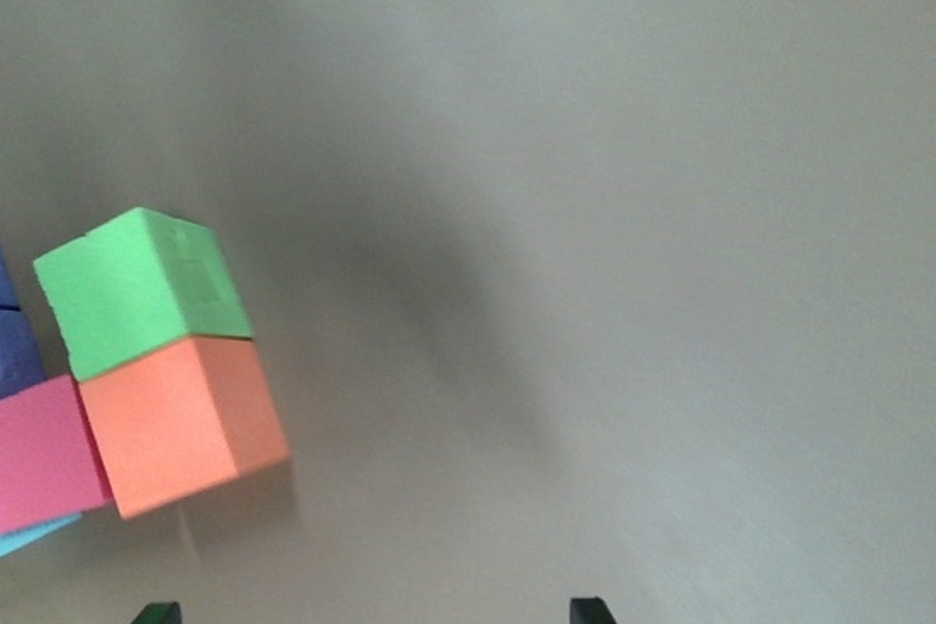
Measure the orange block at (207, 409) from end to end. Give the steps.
Physical size: about 8.1 cm
Endpoints: (98, 449), (267, 388)
Size in the image = sqrt((267 - 98)^2 + (449 - 388)^2) = 180 px
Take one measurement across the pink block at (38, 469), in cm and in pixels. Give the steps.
Physical size: about 5.8 cm
Endpoints: (14, 395), (54, 517)
Size in the image = sqrt((54 - 14)^2 + (517 - 395)^2) = 128 px
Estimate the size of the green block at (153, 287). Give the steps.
Physical size: about 8.3 cm
Endpoints: (58, 322), (225, 261)
Size in the image = sqrt((225 - 58)^2 + (322 - 261)^2) = 178 px
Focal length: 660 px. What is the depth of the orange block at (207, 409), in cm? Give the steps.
Distance from the camera = focal length * physical size / size in the image = 660 * 8.1 / 180 = 29.7 cm
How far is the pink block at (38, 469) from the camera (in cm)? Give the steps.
Distance from the camera = focal length * physical size / size in the image = 660 * 5.8 / 128 = 29.9 cm
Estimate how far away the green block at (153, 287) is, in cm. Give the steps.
Distance from the camera = focal length * physical size / size in the image = 660 * 8.3 / 178 = 30.8 cm
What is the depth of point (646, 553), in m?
0.298
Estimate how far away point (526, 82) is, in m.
0.310
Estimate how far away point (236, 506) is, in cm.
33.8
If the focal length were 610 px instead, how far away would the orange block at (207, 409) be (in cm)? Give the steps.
Distance from the camera = focal length * physical size / size in the image = 610 * 8.1 / 180 = 27.4 cm
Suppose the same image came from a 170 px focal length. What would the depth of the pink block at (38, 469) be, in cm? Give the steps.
Distance from the camera = focal length * physical size / size in the image = 170 * 5.8 / 128 = 7.7 cm
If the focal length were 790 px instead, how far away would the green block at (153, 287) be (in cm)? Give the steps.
Distance from the camera = focal length * physical size / size in the image = 790 * 8.3 / 178 = 36.8 cm
